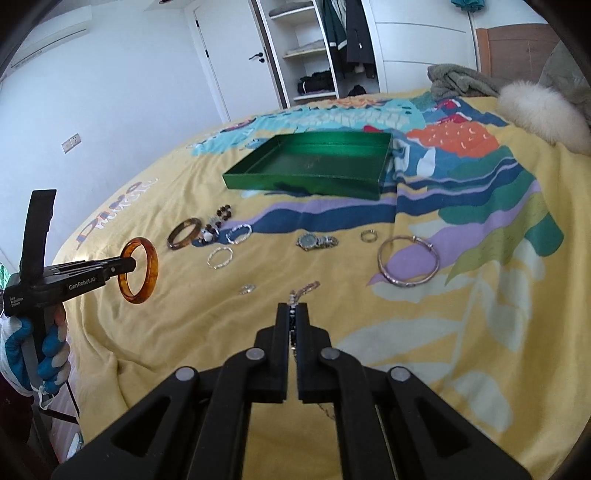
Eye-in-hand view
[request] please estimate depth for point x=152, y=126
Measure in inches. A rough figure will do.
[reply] 62 in
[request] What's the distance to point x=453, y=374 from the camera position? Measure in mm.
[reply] 123 mm
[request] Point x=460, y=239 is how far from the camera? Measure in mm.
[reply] 209 mm
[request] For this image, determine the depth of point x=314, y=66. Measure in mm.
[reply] 1560 mm
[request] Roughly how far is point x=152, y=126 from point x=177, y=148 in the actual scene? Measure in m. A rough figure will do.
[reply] 1.05 m
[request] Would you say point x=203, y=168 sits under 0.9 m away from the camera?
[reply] Yes
